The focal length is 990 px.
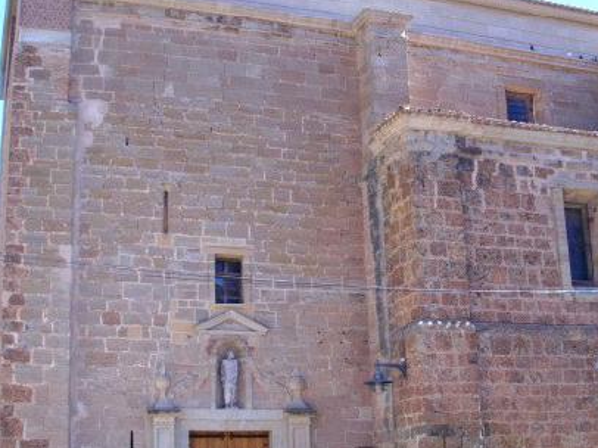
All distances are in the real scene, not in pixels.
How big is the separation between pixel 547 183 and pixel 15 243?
8.96 meters

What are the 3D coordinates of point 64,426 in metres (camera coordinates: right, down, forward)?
(-3.56, 3.07, 14.97)

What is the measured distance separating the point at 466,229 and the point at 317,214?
9.09 ft

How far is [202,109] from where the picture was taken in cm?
1733

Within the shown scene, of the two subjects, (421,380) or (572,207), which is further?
(572,207)

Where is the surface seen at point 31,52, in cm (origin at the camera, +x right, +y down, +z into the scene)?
(-445, -286, 1659)

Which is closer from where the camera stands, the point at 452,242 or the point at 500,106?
the point at 452,242

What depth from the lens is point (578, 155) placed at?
17.5 meters

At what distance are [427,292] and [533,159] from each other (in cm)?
341

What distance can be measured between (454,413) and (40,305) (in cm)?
662

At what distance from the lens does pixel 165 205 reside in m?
16.7

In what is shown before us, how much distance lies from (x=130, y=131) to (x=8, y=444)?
5485mm

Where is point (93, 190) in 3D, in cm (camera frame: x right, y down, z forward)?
(-338, -54, 1630)

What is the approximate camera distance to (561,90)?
20386 millimetres

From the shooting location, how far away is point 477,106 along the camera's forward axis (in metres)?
19.4

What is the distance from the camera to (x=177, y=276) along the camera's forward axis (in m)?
16.4

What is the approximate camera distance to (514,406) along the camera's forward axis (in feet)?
51.2

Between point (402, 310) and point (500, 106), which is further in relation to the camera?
point (500, 106)

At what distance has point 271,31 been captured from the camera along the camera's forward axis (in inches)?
718

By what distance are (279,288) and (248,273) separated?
0.59 m

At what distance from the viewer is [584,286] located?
1713 cm
